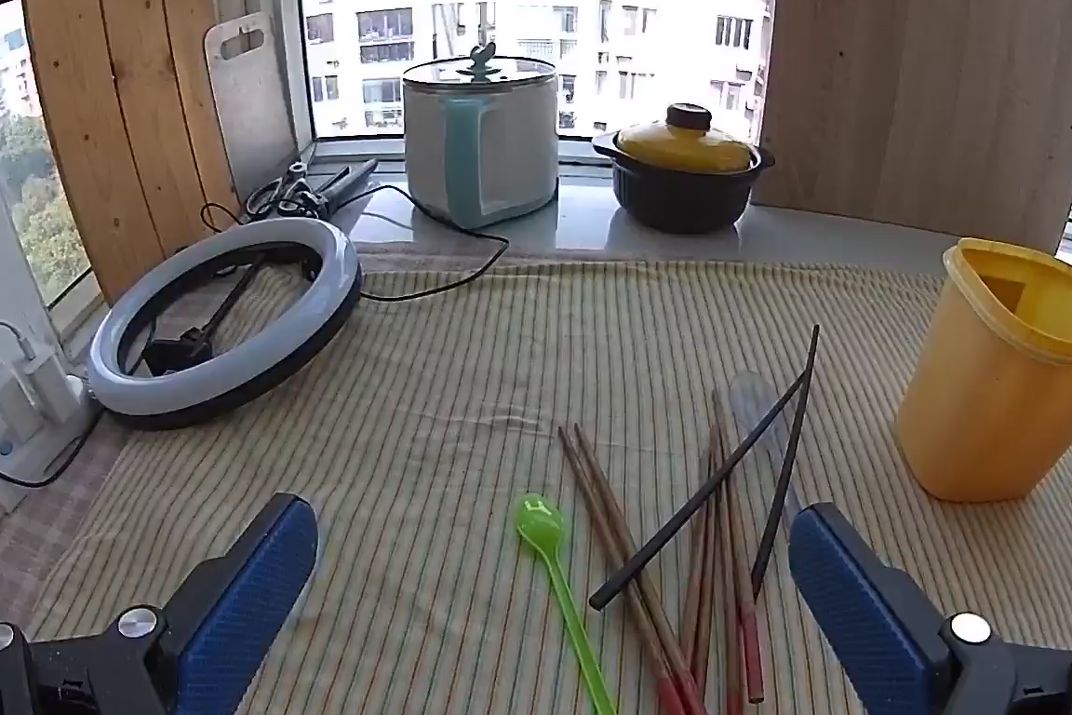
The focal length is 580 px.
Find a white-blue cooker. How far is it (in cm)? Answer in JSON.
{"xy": [479, 144], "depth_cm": 49.6}
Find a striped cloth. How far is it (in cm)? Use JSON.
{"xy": [405, 498], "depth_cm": 31.0}
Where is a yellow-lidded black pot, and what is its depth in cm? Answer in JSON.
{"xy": [683, 172], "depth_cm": 52.7}
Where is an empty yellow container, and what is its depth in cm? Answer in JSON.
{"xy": [1009, 377], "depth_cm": 23.2}
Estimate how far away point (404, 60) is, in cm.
69.2
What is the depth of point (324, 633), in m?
0.240
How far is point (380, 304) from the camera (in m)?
0.459
